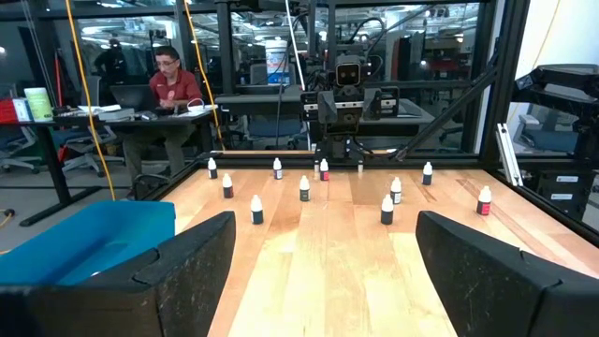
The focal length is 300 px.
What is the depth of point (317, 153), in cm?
78.1
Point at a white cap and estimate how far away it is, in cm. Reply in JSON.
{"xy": [227, 183], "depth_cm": 61.0}
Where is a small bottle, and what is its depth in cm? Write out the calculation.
Location: (483, 207)
Edges: (482, 215), (485, 186)
Apparent span = sqrt((485 - 482)^2 + (215 - 186)^2) = 29 px
Real span: about 5.0 cm
Distance from the camera = focal length * real span / apparent span = 300 * 5.0 / 29 = 51.7 cm
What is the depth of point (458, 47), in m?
2.776
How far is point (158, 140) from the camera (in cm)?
207.2
